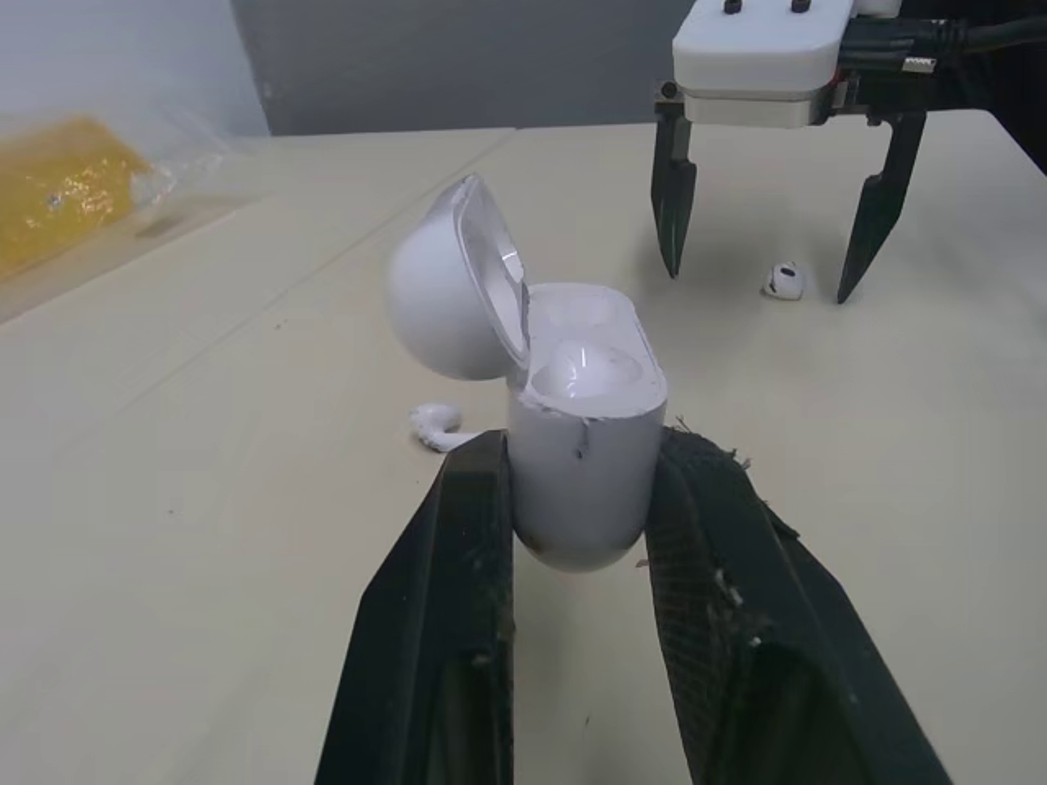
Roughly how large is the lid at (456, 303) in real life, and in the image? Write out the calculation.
Physical span ≈ 2.5 cm
Edge pixels: (449, 186), (461, 377)
Apparent span = √((461 - 449)² + (377 - 186)²) = 191 px
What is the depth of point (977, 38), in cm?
19.2
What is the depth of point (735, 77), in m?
0.190
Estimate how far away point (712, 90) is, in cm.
19.7
